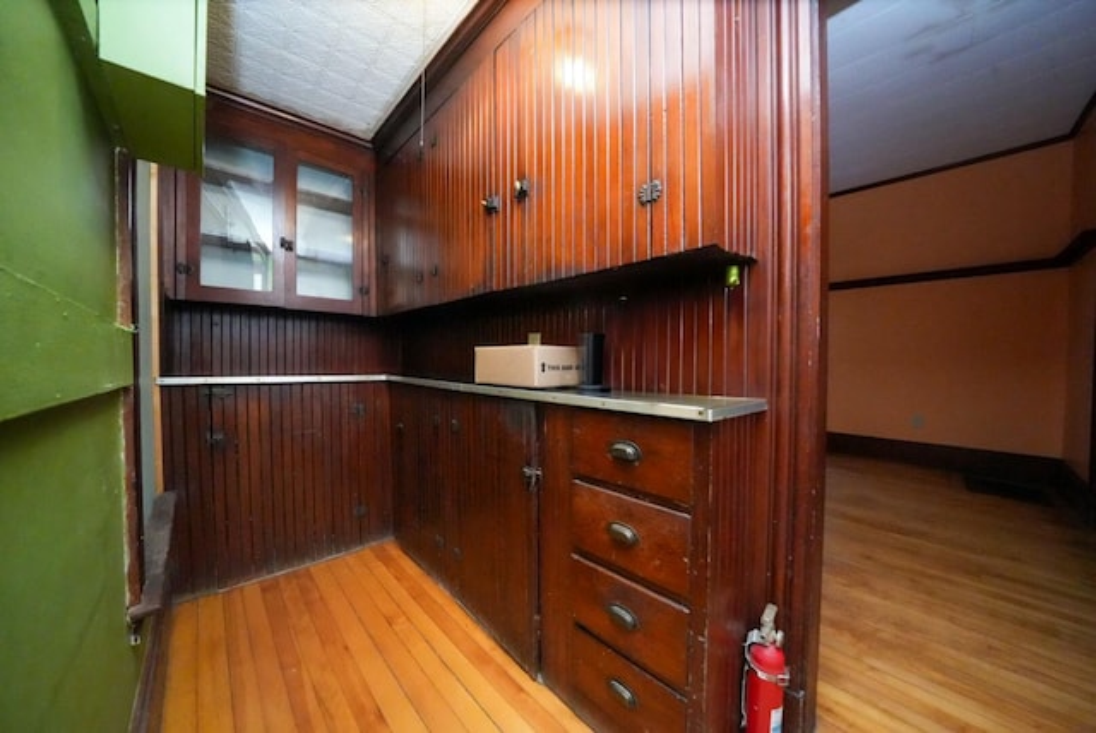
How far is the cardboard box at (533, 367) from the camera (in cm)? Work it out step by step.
Edge pixels: (474, 366), (579, 366)
Physical size ≈ 39.7 cm
Size in the image = 579 − 474 = 105 px
Focal length ≈ 390 px
Distance = focal length × physical size ÷ size in the image = 390 × 39.7 ÷ 105 = 147.5 cm
